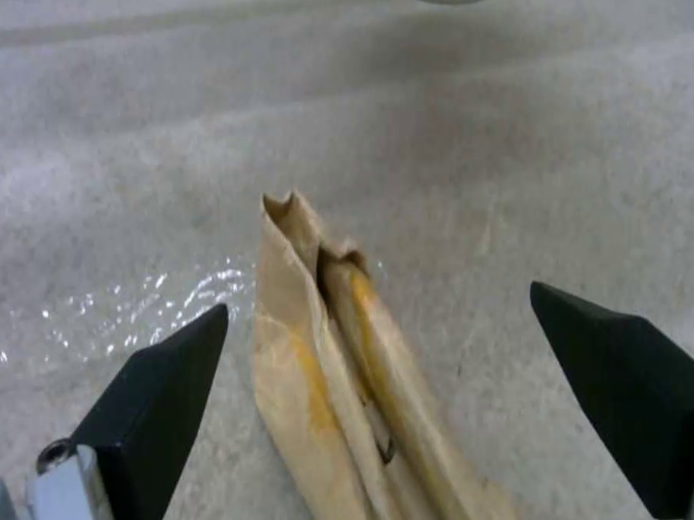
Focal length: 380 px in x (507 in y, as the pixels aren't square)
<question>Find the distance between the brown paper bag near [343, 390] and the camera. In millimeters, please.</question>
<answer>174</answer>
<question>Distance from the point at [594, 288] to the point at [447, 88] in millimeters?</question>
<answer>197</answer>
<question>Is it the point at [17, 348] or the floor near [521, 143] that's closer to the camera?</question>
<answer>point at [17, 348]</answer>
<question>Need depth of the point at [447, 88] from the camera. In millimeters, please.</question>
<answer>365</answer>
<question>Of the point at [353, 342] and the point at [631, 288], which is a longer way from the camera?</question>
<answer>point at [631, 288]</answer>
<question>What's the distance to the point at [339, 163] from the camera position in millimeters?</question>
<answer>303</answer>
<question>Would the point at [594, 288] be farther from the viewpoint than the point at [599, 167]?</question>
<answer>No.</answer>
